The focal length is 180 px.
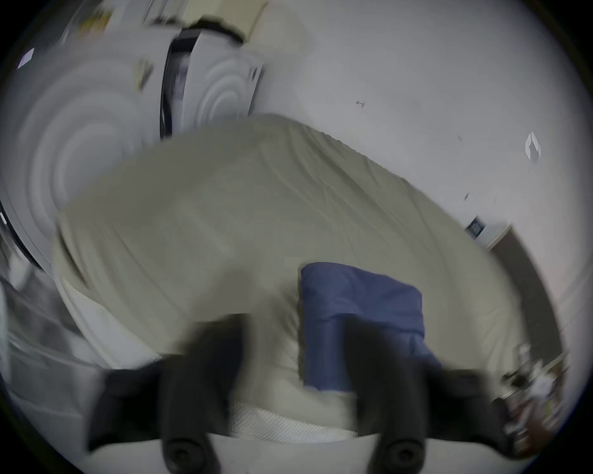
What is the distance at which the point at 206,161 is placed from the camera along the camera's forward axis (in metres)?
0.385

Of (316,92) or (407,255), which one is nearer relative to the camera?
(407,255)

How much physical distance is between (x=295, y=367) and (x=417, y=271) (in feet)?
1.256

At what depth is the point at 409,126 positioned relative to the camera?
79.8cm

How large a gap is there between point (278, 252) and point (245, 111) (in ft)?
2.946

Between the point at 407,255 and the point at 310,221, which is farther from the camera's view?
the point at 407,255

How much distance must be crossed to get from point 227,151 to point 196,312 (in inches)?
16.84

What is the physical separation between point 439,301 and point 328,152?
701 mm

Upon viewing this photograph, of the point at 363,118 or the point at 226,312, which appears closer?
the point at 226,312

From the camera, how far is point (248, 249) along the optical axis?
10.76 inches

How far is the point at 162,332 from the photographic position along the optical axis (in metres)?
0.152

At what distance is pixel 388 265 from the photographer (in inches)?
14.42

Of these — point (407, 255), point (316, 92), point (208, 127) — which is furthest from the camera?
point (316, 92)

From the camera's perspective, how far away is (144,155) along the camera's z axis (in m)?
0.330

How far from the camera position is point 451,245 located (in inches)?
24.85

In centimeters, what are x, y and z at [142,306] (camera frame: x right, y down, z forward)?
(-19.0, 8.6, 15.9)

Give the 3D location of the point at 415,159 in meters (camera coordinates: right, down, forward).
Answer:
(0.732, -0.480, 0.898)

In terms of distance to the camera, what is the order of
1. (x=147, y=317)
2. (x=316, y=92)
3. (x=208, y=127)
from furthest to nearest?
(x=316, y=92)
(x=208, y=127)
(x=147, y=317)

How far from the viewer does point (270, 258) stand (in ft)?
0.908

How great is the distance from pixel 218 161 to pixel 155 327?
384 millimetres

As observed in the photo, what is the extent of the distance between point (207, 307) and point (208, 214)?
0.529 ft

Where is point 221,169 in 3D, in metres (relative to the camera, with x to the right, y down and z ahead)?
(-0.175, -0.159, 0.382)

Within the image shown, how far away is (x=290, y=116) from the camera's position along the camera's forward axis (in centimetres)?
99.9
